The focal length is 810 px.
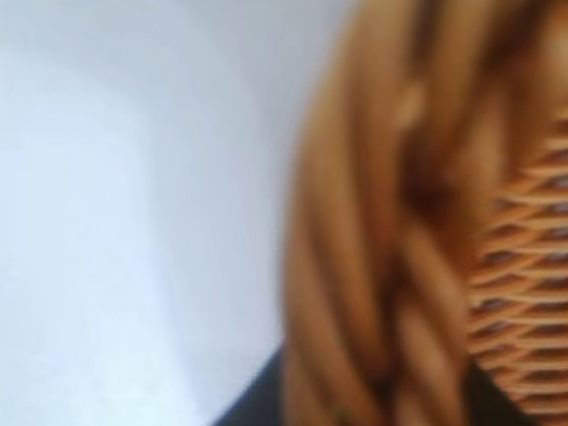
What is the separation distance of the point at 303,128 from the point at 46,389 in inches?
2.94

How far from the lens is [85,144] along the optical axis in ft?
0.51

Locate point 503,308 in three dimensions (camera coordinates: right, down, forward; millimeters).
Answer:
(43, 19, 153)

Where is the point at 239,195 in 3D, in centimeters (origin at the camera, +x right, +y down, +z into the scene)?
(-0.9, -0.3, 16.2)

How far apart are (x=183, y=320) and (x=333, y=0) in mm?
72

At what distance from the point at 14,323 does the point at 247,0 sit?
7.7 cm

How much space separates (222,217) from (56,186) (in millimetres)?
31

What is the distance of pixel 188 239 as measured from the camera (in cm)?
16.4

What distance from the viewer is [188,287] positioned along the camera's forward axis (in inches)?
6.60

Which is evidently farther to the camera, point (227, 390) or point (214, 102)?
point (227, 390)

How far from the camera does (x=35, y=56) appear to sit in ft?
0.48

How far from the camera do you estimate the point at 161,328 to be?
0.559ft

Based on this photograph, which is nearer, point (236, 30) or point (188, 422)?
point (236, 30)

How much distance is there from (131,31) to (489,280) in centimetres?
8.0

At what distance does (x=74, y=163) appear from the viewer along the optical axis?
0.508 ft

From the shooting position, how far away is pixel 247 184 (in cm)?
16.1

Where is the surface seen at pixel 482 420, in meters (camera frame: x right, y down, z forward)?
(0.021, 0.022, 0.085)

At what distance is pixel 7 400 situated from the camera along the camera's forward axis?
17.1 centimetres

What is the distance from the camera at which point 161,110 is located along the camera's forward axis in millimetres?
154

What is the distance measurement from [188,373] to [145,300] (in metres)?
0.02

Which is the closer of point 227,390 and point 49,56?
point 49,56
